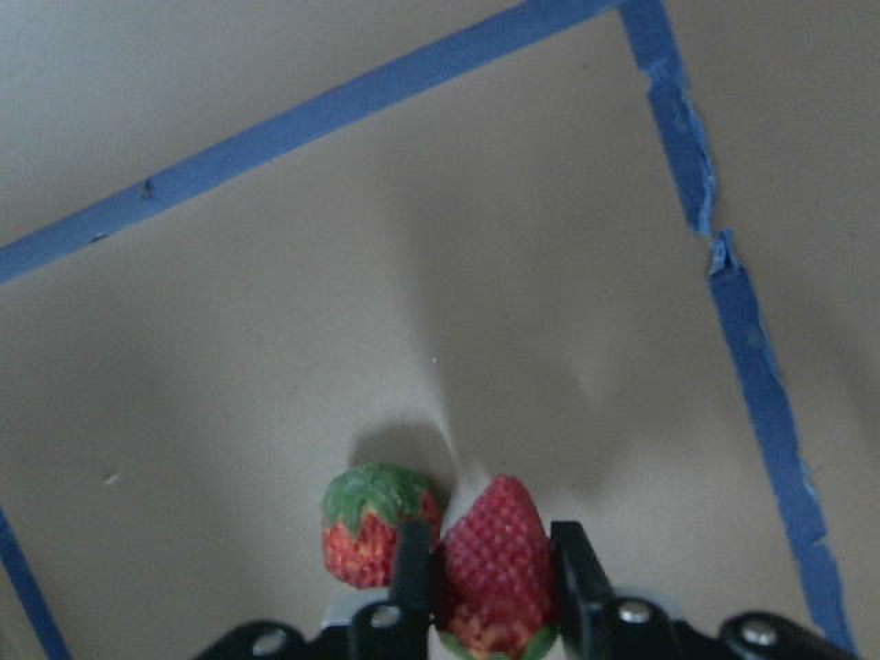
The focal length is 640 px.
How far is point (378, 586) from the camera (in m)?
0.161
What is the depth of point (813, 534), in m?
0.160
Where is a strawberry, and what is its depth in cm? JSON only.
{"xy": [497, 608], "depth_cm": 12.5}
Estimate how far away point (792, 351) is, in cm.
15.5
